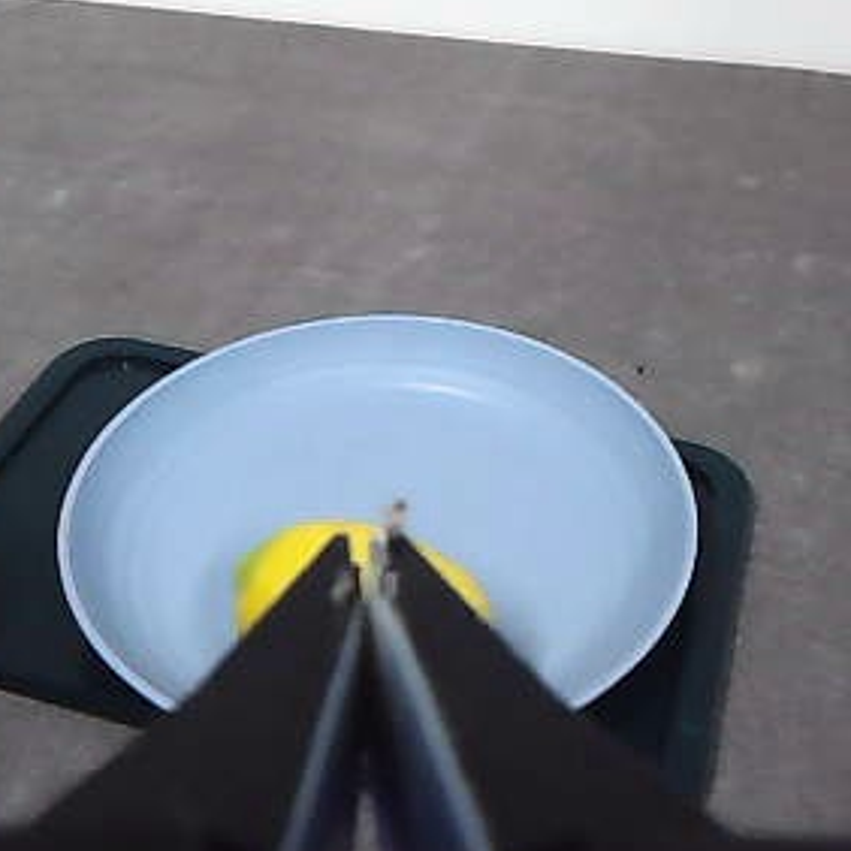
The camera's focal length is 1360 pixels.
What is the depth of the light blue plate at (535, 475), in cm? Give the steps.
Actual size ≈ 19.7 cm
Edges: (61, 511), (692, 511)
Size in the image = 692 − 61 = 631 px
Distance = focal length × actual size ÷ size in the image = 1360 × 19.7 ÷ 631 = 42.5 cm
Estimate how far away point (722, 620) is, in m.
0.419
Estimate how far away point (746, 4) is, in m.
0.737
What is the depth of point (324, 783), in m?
0.095
